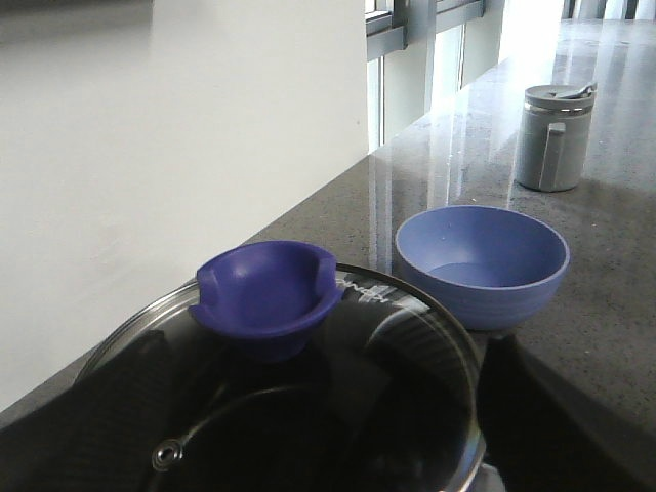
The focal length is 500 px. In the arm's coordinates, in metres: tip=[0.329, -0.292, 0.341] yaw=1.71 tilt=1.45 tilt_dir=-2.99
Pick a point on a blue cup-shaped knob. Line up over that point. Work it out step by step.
Blue cup-shaped knob: at (269, 297)
Spot straight below the gripper: below the image
Error right in the image ≈ -0.026 m
Error up in the image ≈ 0.077 m
Image right, in the arm's axes = (cos(yaw), sin(yaw)) = (cos(1.71), sin(1.71)) = (-0.139, 0.990)
Image up, in the arm's axes = (-sin(yaw), cos(yaw)) = (-0.990, -0.139)
Move = error right × image right + error up × image up = -0.026 × (-0.139, 0.990) + 0.077 × (-0.990, -0.139) = (-0.073, -0.036) m
Target = tip + move = (0.329, -0.292) + (-0.073, -0.036) = (0.256, -0.328) m
Distance to move = √((-0.073)² + (-0.036)²) = 0.081 m
Lined up already (within 0.02 m)? 0.081 ≥ 0.02, so no
